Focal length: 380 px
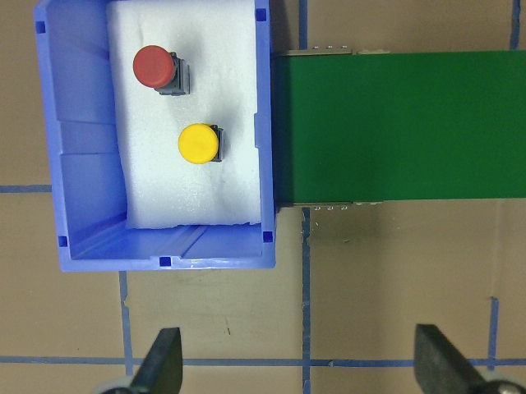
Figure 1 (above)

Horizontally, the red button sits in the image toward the left.
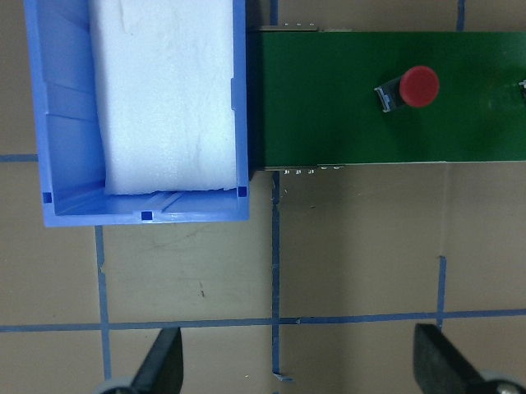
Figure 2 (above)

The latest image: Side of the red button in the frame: right.
